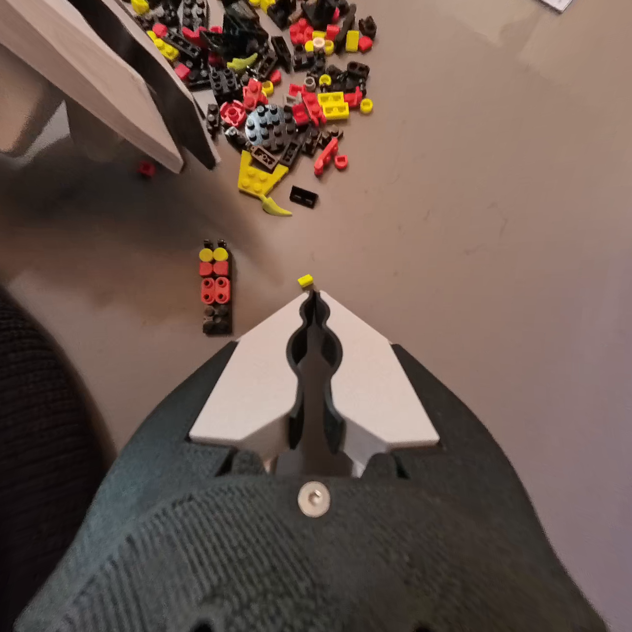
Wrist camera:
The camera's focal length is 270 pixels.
Query: How far would I have to move to get from the surface at <95, 295> to the surface at <531, 486> in a straight line in centimeters? Answer in a sentence.
Result: Taking depth into account, the surface at <95, 295> and the surface at <531, 486> are 27 cm apart.
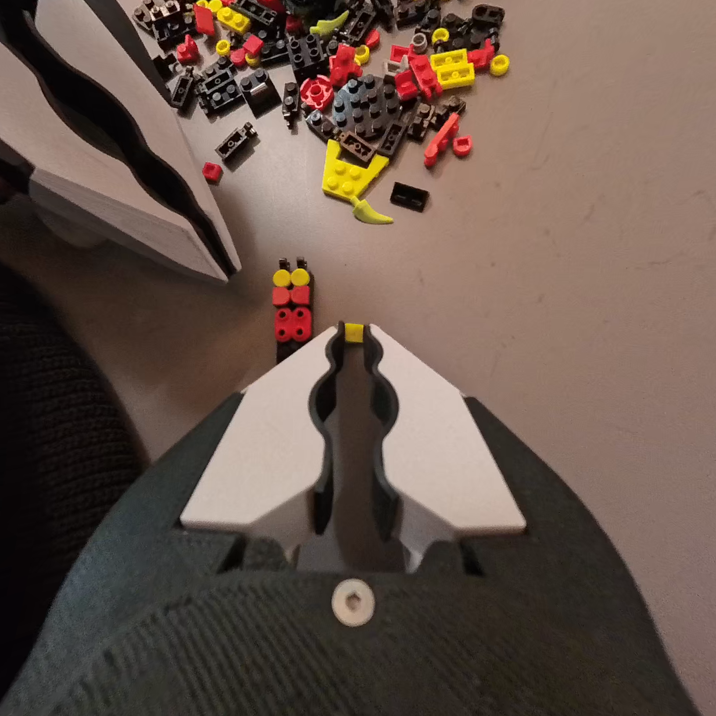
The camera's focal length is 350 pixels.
Query: How far would I have to move to get from the surface at <168, 130> to the surface at <174, 180> in a straight line in centimeters? Answer in a sentence.
Result: Taking depth into account, the surface at <168, 130> and the surface at <174, 180> are 2 cm apart.
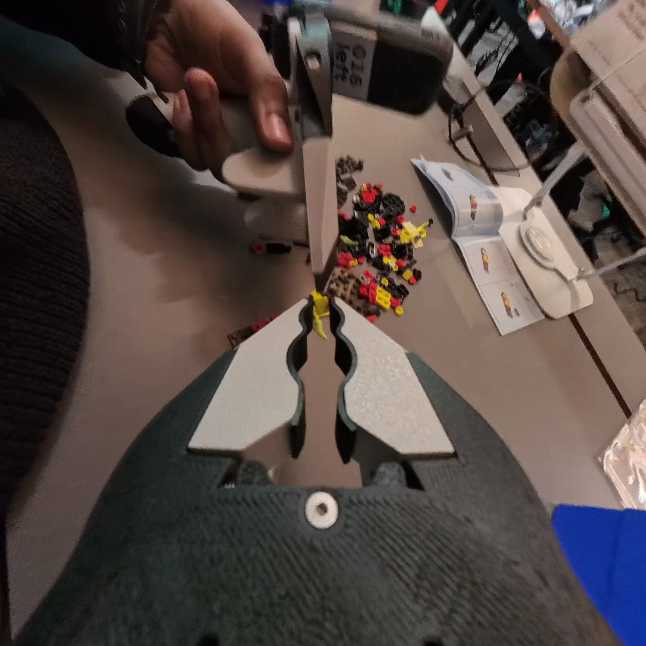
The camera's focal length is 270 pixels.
Query: How far would I have to move to get from the surface at <297, 230> to the surface at <516, 145> in a straight line in centimeters? Answer in a sentence.
Result: Taking depth into account, the surface at <297, 230> and the surface at <516, 145> are 63 cm apart.
